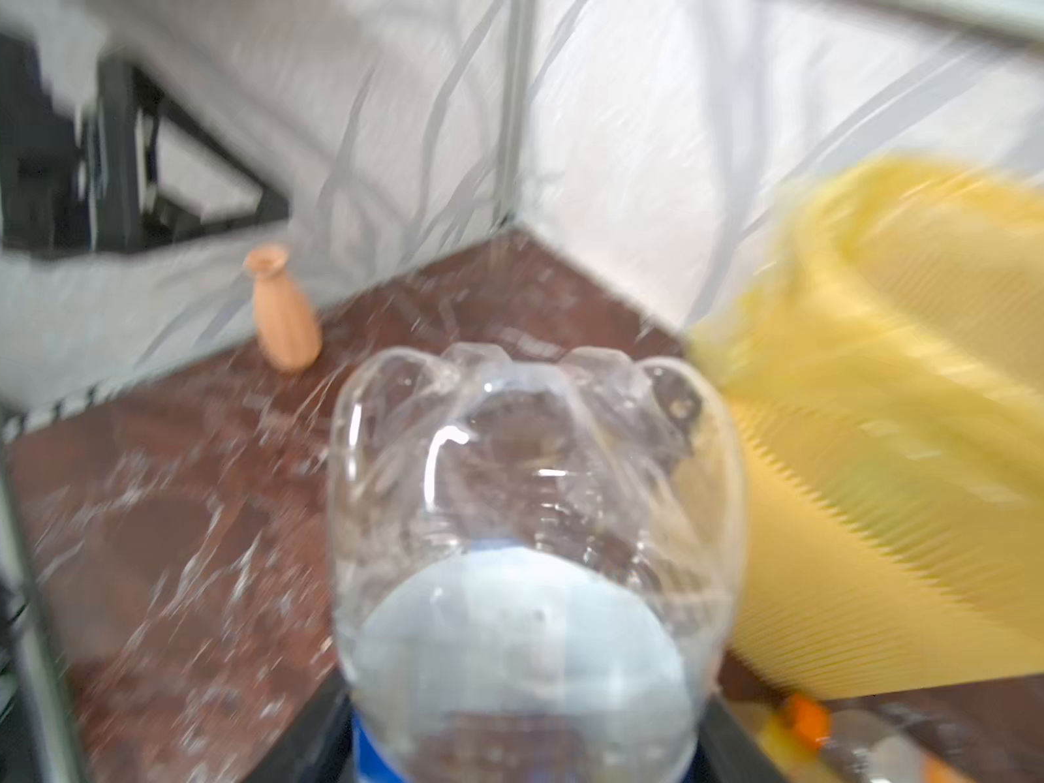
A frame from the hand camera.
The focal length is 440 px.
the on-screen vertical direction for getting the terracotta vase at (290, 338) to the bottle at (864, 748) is down
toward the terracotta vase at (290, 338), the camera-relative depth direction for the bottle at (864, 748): farther
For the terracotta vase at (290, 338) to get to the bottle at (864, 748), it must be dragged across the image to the right.
